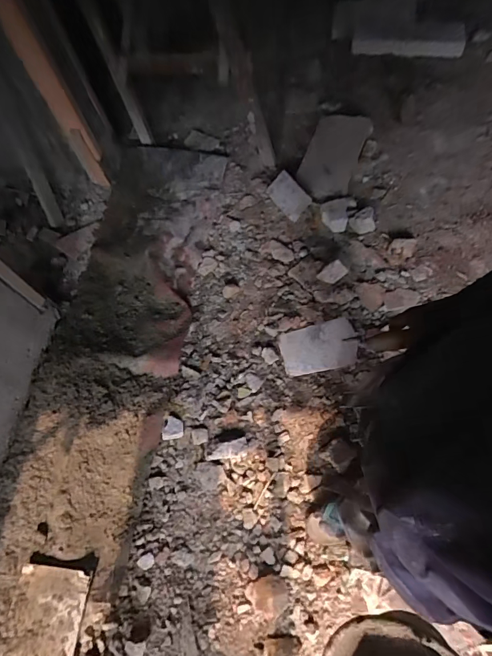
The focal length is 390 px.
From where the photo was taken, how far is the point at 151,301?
1.668 m

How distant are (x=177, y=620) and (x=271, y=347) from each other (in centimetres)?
91.3

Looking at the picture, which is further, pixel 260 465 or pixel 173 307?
pixel 173 307

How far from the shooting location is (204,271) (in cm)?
176.6

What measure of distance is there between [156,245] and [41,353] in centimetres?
65.3

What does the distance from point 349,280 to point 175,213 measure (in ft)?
2.841

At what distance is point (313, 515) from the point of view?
1164 millimetres

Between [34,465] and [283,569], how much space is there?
866 mm

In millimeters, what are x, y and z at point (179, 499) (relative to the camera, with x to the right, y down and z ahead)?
(-217, 560, 1272)

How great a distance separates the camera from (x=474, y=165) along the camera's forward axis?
5.869ft

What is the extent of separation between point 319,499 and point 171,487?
0.485 meters

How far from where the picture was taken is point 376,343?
0.664 m

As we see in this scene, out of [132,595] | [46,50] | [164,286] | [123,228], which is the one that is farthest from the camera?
[123,228]

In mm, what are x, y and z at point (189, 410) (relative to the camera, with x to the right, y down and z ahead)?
(-205, 302, 1418)

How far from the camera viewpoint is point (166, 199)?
6.353ft

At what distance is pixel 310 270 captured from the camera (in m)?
1.650

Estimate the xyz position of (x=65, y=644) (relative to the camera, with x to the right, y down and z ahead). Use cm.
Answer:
(-49.6, 87.1, 107.0)

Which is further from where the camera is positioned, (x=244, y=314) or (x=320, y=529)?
(x=244, y=314)

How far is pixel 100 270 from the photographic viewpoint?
1752 millimetres

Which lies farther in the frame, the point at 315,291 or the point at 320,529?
the point at 315,291

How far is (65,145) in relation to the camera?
169.7 cm

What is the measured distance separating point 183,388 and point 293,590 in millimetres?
733

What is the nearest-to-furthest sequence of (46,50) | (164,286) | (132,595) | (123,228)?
1. (132,595)
2. (46,50)
3. (164,286)
4. (123,228)
